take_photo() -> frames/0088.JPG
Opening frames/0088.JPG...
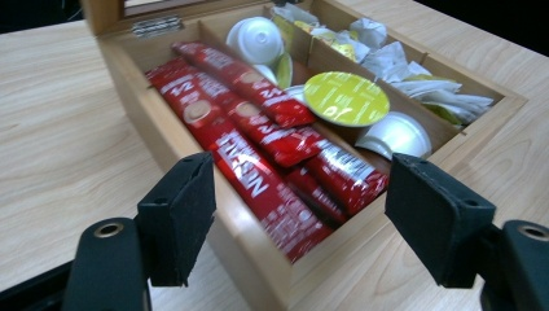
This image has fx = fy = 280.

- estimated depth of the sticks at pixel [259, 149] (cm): 15
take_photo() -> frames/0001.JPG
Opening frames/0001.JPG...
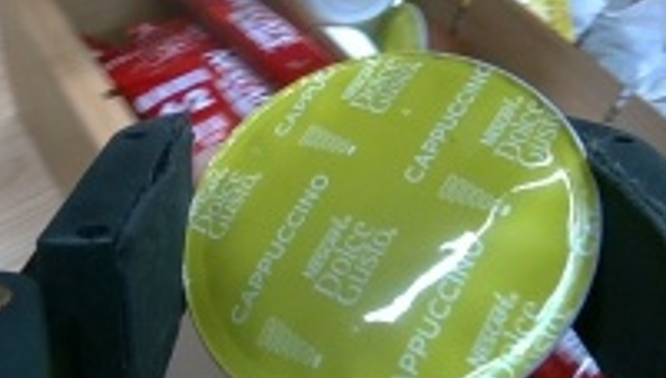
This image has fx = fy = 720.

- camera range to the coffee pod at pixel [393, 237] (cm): 8
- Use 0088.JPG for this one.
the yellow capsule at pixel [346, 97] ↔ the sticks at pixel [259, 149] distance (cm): 6
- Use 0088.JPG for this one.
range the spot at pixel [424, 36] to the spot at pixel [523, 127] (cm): 20
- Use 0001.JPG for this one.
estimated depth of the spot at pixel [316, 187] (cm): 9
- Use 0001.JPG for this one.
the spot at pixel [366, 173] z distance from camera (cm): 8
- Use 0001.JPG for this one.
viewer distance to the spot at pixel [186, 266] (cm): 9
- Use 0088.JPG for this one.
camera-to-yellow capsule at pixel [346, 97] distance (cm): 17
